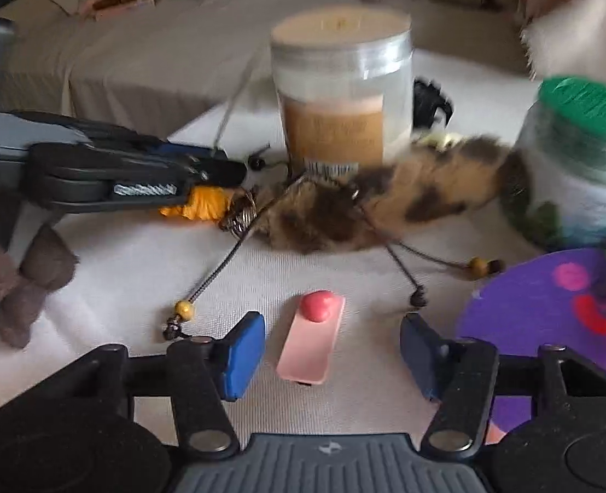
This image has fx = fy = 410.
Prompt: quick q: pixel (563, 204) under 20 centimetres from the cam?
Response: Yes.

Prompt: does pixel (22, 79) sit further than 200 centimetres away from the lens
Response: No.

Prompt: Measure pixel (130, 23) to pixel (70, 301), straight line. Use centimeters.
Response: 111.2 centimetres.

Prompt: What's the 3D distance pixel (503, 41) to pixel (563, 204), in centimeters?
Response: 56.7 centimetres.

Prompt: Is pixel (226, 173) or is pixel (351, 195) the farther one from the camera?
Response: Pixel (226, 173).

